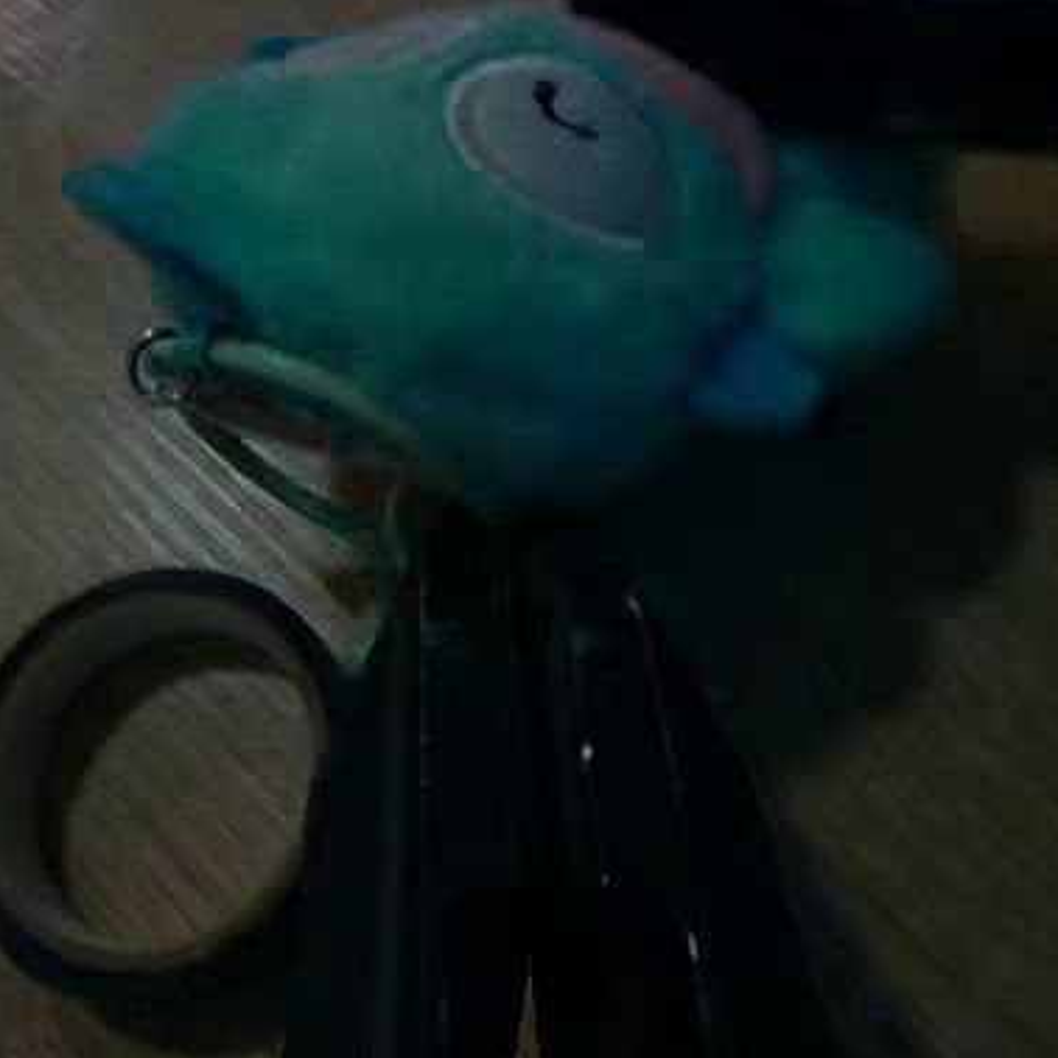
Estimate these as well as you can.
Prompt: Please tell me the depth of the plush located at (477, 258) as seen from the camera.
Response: I'd say 9.6 cm.

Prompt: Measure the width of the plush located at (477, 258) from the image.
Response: About 6.8 cm across.

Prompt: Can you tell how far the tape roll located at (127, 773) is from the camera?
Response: It's roughly 13.1 cm from the lens.

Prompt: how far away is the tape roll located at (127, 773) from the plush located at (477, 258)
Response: ~7.6 cm

